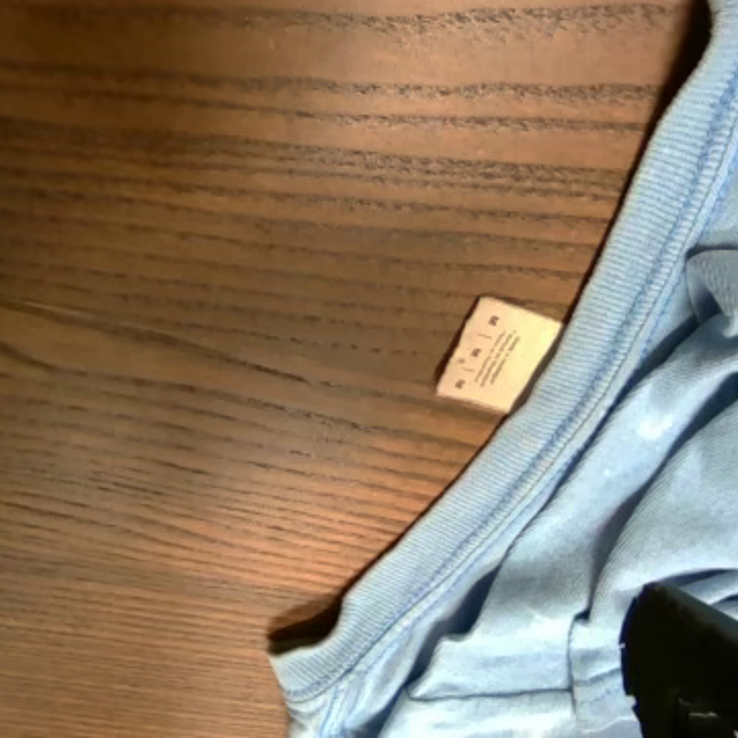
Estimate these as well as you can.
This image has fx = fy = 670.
Operator: How far left/right, up/down and in/out from the fingertips is the white label?
A: left by 0.048 metres; up by 0.009 metres; forward by 0.078 metres B: right by 0.048 metres; up by 0.009 metres; forward by 0.078 metres
Robot: B
Operator: gripper to the blue fabric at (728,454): go left or go right?
A: right B: left
Robot: A
Operator: How far forward must the end effector still travel before its fingertips draw level with the blue fabric?
A: 0.116 metres B: 0.067 metres
Robot: B
